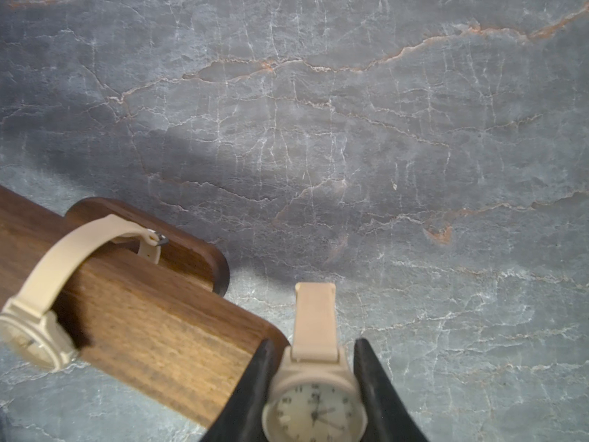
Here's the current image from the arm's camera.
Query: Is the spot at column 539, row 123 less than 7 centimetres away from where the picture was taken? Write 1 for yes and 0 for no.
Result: 0
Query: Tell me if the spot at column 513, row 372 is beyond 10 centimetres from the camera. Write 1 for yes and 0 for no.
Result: 1
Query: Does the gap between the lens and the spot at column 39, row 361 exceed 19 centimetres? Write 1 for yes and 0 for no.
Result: 0
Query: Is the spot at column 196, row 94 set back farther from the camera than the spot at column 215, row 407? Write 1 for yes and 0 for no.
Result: 1
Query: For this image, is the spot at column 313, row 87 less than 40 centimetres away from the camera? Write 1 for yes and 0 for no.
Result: 1
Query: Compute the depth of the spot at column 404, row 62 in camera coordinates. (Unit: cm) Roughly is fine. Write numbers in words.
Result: eighteen centimetres
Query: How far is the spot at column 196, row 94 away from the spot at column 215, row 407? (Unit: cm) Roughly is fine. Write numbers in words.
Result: twenty centimetres
